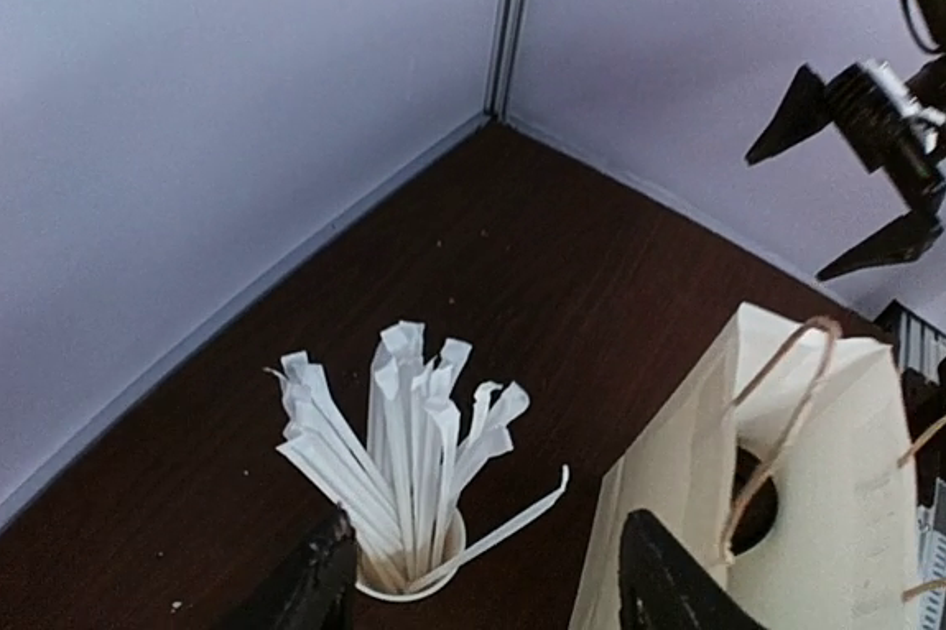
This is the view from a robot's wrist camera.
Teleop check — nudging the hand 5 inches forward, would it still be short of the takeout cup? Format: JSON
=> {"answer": true}
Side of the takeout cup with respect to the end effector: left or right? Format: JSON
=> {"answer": "left"}
